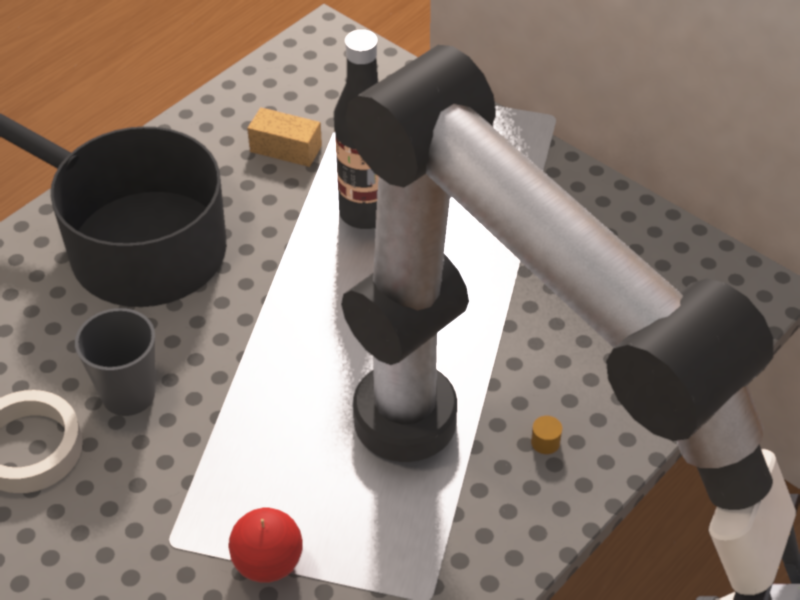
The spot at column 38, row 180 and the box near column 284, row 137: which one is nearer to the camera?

The box near column 284, row 137

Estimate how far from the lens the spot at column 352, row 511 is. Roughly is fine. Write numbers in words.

Four feet

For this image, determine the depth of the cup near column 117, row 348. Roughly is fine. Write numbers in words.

Four feet

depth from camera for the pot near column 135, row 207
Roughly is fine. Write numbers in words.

Five feet

